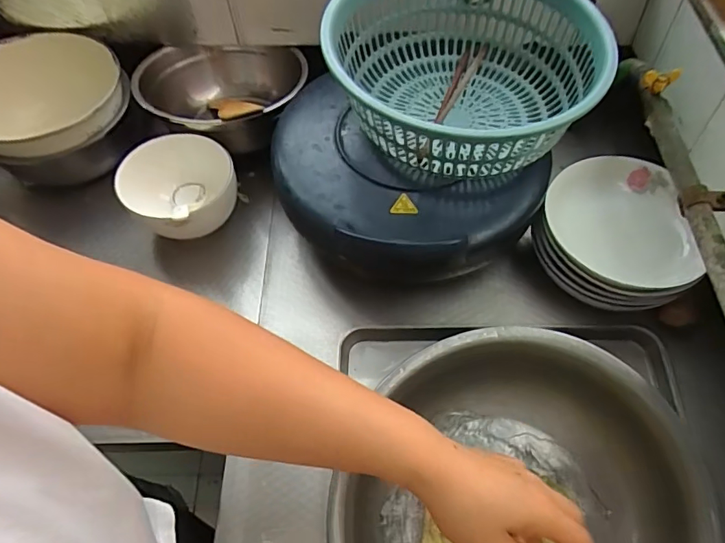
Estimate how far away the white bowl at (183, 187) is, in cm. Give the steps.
Opposite edges: (113, 187), (237, 187)
True size ≈ 15.0 cm
Size in pixels = 237 - 113 = 124 px
Focal length ≈ 480 px
Depth = focal length · true size / size in pixels = 480 · 15.0 / 124 = 58.1 cm
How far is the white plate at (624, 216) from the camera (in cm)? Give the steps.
Opposite edges: (547, 225), (689, 225)
True size ≈ 16.4 cm
Size in pixels = 689 - 547 = 142 px
Depth = focal length · true size / size in pixels = 480 · 16.4 / 142 = 55.4 cm
